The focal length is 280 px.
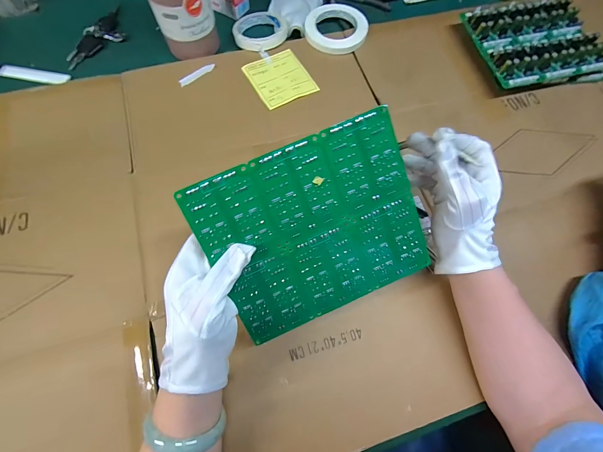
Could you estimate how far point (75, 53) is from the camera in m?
0.49

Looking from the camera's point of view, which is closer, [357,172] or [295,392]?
[357,172]

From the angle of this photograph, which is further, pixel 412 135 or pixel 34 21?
pixel 34 21

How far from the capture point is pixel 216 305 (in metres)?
0.24

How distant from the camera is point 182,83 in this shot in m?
0.47

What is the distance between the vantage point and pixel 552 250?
392 millimetres

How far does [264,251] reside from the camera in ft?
0.90

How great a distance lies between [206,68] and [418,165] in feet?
1.28

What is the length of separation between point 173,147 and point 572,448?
57.6 cm

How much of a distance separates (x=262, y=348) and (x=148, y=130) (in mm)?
363

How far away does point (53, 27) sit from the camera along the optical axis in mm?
526

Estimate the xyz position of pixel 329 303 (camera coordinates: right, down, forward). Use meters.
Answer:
(0.031, 0.083, 0.303)

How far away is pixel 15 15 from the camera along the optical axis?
0.53 metres

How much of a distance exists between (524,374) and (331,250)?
229 mm

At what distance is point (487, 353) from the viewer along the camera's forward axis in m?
0.31

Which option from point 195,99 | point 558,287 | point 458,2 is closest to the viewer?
point 558,287

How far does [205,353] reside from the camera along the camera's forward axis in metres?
0.24

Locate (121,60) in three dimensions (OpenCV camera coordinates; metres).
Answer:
(-0.323, -0.298, 0.509)

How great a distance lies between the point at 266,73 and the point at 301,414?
0.50m

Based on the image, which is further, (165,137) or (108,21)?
(108,21)

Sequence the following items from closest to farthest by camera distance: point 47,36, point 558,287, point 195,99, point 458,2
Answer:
point 558,287 < point 195,99 < point 47,36 < point 458,2

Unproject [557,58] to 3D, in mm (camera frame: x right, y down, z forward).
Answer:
(419, -274, 464)

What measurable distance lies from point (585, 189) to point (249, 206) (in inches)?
19.57
